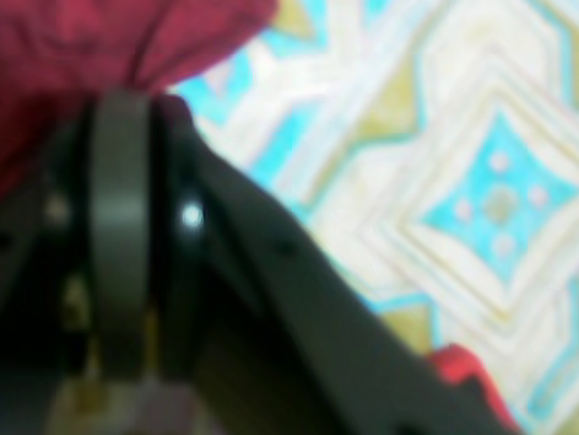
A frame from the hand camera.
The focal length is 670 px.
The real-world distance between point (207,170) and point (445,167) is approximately three inches.
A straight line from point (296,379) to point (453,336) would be four inches long.
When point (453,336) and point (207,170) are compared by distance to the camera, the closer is point (207,170).
